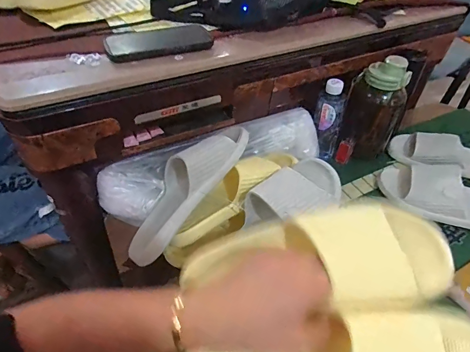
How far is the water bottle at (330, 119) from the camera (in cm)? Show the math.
Opposite edges: (338, 78), (319, 158)
Actual span across the view ~ 17.0 cm
Span in the image = sqrt((338 - 319)**2 + (158 - 78)**2) = 82 px
Focal length ~ 340 px
Distance from the camera = focal length * actual span / span in the image = 340 * 17.0 / 82 = 70.5 cm
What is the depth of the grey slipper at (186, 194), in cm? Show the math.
Opposite edges: (238, 126), (129, 258)
Actual span across the view ~ 27.2 cm
Span in the image = sqrt((238 - 129)**2 + (258 - 126)**2) = 171 px
Distance from the camera = focal length * actual span / span in the image = 340 * 27.2 / 171 = 54.1 cm
